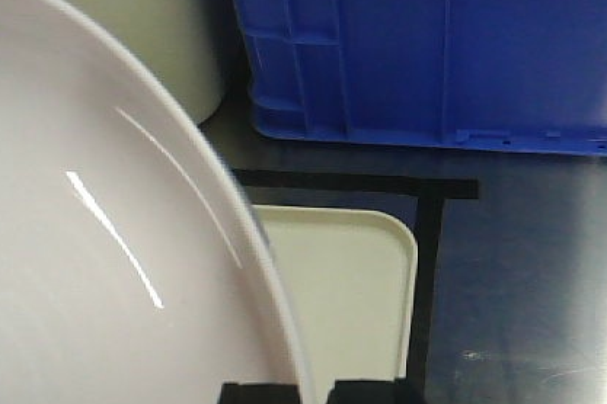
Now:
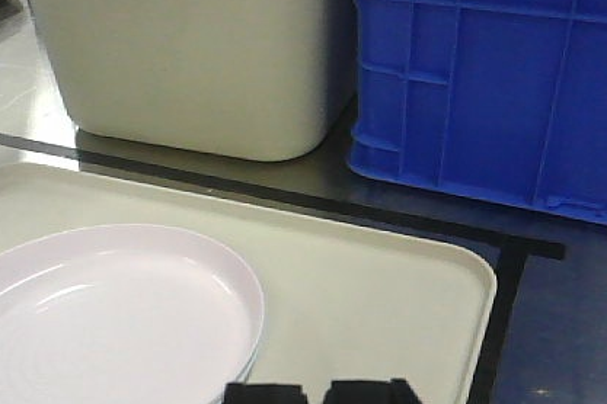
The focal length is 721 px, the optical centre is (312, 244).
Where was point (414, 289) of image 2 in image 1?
[341, 266]
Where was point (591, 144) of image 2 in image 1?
[489, 80]
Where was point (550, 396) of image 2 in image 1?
[480, 357]
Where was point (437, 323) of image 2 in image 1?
[368, 300]
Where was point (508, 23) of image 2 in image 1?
out of view
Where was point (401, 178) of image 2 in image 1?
[310, 134]
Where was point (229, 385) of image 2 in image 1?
on the gripper
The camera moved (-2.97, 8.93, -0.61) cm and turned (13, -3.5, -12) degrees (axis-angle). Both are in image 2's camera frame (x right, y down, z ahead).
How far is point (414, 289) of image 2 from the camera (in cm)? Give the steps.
Same point in image 1: (341, 266)
Lens distortion: small
Corrected for the turn = (341, 266) rotated by (-13, 3.5, 12) degrees = (364, 444)
Shift in y = 444 - 289 = 155 px
Pixels from centre = 444 - 244 = 200 px
Depth = (focal length * move down - pixels from centre * move ahead) / shift = (721 * 8.93 - 200 * (-0.61)) / 155 = (6438.53 - (-122)) / 155 = 6560.53 / 155 = 42.3 cm
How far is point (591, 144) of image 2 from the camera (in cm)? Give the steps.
Same point in image 1: (489, 80)
Lens distortion: small
Corrected for the turn = (489, 80) rotated by (-13, 3.5, 12) degrees = (546, 288)
Shift in y = 288 - 144 = 144 px
Pixels from centre = 288 - 244 = 44 px
Depth = (focal length * move down - pixels from centre * move ahead) / shift = (721 * 8.93 - 44 * (-0.61)) / 144 = (6438.53 - (-26.84)) / 144 = 6465.37 / 144 = 44.9 cm
